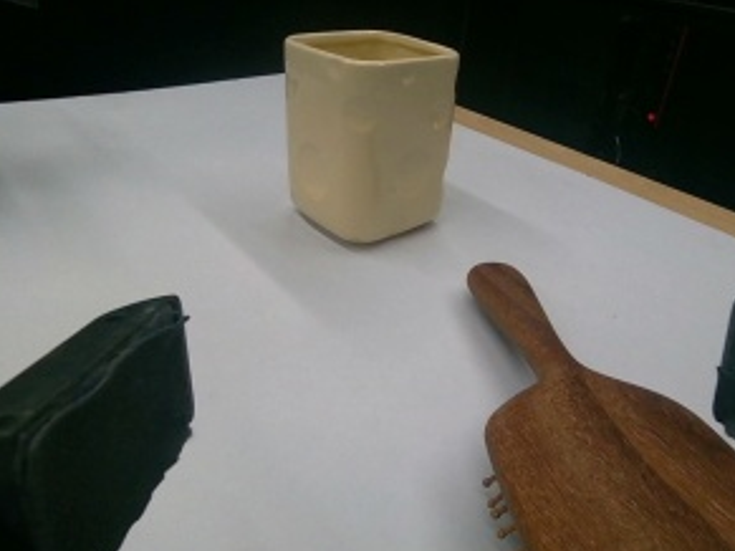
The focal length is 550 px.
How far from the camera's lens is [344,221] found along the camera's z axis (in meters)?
0.33

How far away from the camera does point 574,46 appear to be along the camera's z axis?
1.48m

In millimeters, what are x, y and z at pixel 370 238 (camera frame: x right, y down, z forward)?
(2, -22, 332)

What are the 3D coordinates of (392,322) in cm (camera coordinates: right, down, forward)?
(1.3, 2.4, 27.9)

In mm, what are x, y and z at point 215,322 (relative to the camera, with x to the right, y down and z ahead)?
(-74, 23, 275)

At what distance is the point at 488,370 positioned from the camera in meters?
0.25

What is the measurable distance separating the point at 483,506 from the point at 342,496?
50mm

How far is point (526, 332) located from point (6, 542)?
0.20 meters

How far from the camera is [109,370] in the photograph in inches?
2.70

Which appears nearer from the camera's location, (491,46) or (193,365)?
(193,365)

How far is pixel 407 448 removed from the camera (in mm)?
212

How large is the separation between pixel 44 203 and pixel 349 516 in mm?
302

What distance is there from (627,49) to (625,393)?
170.4 centimetres

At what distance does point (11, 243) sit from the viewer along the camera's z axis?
32.8 centimetres

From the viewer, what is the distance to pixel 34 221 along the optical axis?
35.1cm

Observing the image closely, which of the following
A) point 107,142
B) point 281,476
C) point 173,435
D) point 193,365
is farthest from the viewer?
point 107,142

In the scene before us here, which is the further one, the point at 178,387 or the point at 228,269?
the point at 228,269

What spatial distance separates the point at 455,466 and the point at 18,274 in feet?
0.82

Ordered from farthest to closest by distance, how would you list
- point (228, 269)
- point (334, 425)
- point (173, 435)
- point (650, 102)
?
point (650, 102), point (228, 269), point (334, 425), point (173, 435)

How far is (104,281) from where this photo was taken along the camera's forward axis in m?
0.30

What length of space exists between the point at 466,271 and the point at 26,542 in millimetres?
282

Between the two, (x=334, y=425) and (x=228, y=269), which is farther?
(x=228, y=269)

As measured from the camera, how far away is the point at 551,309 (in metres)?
0.29
